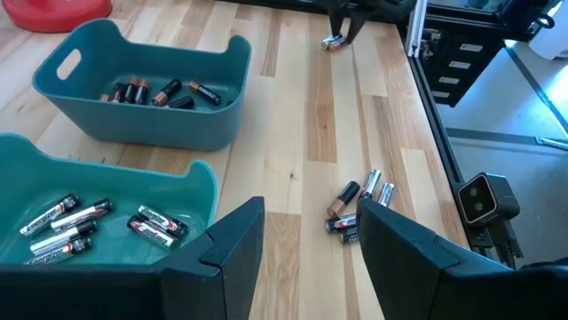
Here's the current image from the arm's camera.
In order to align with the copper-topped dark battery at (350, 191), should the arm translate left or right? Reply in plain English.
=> To reach the copper-topped dark battery at (350, 191), the hand has to go right.
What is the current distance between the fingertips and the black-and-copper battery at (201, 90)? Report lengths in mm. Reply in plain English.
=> The black-and-copper battery at (201, 90) is located 327 mm from the end effector's fingertips.
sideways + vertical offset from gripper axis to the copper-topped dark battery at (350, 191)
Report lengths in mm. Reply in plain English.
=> To line the gripper up with the copper-topped dark battery at (350, 191) in its own frame, it should move 60 mm to the right and 84 mm down.
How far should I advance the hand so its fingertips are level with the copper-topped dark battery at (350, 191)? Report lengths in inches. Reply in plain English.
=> The gripper's remaining advance to be level with the copper-topped dark battery at (350, 191) is 7.7 in.
